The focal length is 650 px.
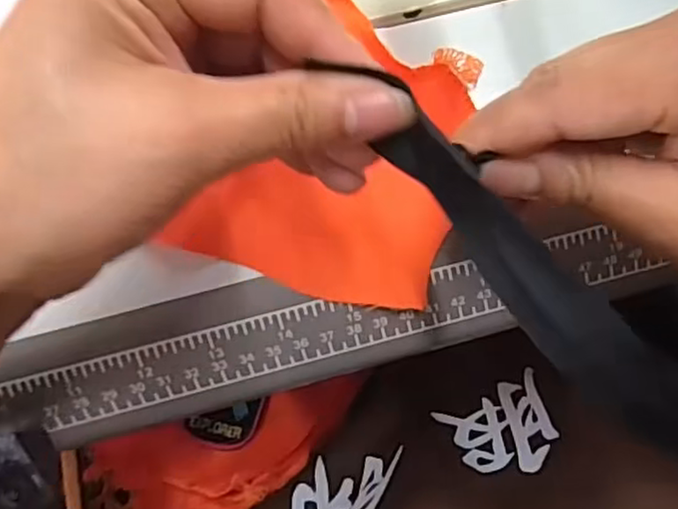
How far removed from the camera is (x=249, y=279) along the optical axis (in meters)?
0.25

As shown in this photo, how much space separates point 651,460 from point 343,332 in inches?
5.94

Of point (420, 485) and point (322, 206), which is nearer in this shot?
point (322, 206)

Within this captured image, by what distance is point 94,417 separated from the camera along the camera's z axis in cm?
26.1

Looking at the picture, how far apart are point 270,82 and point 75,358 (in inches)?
5.67

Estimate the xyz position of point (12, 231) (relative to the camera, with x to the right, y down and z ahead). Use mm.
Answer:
(-67, -6, 145)

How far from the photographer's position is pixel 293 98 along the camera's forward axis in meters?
0.16

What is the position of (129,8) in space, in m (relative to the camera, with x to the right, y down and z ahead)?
(-0.047, -0.056, 0.147)

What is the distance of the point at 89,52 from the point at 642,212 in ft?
0.45

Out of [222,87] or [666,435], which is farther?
[666,435]

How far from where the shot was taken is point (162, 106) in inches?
5.76

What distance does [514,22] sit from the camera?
0.794 ft

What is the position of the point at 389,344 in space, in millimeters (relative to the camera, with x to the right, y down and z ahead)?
(20, 34, 258)

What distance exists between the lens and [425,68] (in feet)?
0.78

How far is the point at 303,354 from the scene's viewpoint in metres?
0.26

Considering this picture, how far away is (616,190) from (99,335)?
0.605 ft

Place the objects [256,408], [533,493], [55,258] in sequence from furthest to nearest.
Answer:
[256,408] > [533,493] > [55,258]

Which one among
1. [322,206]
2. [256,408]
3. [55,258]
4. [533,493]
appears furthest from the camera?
[256,408]

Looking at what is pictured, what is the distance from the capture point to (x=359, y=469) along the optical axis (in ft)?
1.17

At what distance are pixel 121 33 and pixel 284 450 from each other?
0.29m

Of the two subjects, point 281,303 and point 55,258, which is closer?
point 55,258

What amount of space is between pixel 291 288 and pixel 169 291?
0.142 ft

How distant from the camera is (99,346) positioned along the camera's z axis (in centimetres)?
25.2
